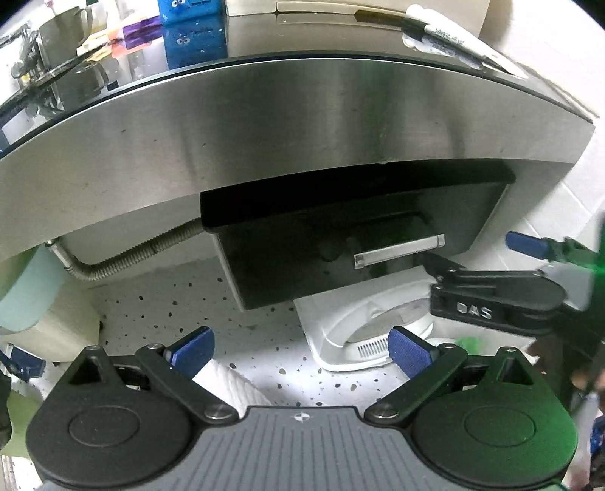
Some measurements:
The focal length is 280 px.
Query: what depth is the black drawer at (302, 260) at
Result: Approximately 35.2 cm
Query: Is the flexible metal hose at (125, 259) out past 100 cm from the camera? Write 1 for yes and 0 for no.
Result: 0
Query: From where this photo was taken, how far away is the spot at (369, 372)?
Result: Approximately 74.0 cm
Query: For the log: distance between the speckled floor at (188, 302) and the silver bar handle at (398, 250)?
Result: Approximately 73.0 cm
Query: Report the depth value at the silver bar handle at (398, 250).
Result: Approximately 35.6 cm
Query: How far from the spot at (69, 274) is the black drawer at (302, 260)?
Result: Approximately 51.3 cm
